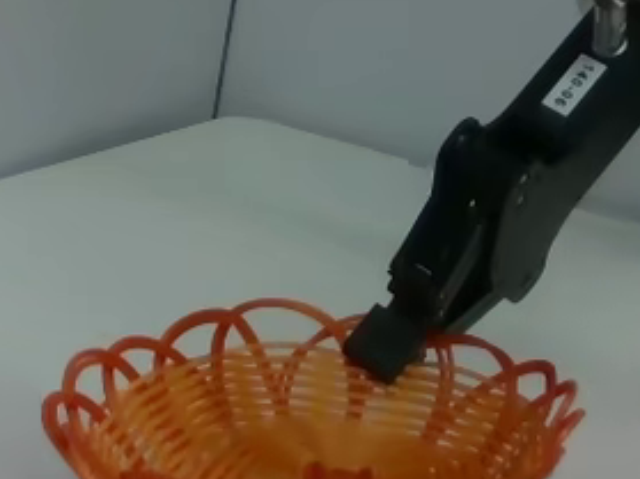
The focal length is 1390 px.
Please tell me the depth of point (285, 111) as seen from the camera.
About 945 mm from the camera.
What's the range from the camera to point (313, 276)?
I'd estimate 661 mm.
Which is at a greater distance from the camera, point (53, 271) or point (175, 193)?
Point (175, 193), it's more distant.
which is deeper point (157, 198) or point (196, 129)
Probably point (196, 129).
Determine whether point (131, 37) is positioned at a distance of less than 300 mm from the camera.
Nope.
